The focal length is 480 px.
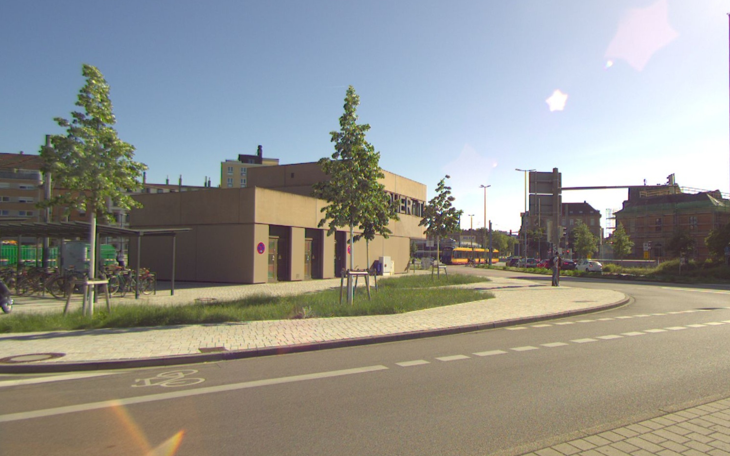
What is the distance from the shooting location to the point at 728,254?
58712mm

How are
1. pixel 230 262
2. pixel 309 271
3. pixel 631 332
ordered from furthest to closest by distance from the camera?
pixel 309 271 > pixel 230 262 > pixel 631 332

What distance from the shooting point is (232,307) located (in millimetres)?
12968

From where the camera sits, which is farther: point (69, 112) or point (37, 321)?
point (69, 112)

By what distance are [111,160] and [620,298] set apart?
595 inches

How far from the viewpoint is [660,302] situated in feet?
45.0

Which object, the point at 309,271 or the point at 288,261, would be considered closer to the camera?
the point at 288,261

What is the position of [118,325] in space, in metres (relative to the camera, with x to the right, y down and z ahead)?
(-5.06, 1.95, 10.32)

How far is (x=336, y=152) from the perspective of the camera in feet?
43.9

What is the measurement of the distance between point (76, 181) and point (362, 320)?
7.84 metres

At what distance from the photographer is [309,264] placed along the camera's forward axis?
1114 inches

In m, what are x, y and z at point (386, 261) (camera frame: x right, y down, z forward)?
(1.61, 2.33, 35.08)

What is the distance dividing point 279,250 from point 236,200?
347cm

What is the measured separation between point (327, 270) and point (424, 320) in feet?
65.4

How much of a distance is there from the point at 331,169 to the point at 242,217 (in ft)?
36.6

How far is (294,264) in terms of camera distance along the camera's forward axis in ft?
86.8

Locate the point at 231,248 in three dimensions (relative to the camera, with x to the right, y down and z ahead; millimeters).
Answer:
(-6564, 1013, 24372)

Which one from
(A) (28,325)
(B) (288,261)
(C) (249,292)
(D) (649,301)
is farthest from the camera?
(B) (288,261)

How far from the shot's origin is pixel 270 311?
12176 millimetres

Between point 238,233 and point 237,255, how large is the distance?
106 cm

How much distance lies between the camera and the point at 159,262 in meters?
26.7

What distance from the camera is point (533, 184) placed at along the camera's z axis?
84.6 feet

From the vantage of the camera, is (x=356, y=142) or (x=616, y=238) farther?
(x=616, y=238)
